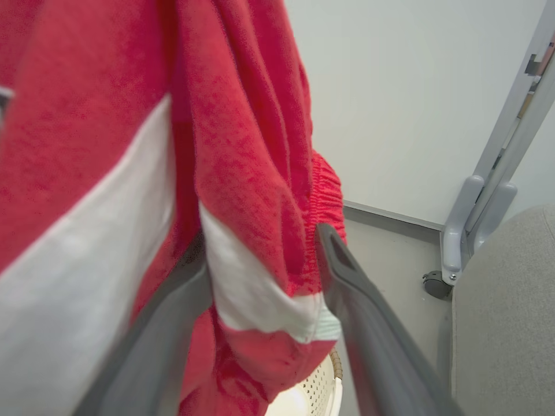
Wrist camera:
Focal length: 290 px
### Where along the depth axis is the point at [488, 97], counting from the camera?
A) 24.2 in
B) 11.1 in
A)

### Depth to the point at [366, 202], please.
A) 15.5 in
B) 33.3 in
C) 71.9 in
B)

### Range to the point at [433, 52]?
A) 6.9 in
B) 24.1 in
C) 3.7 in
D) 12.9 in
B)

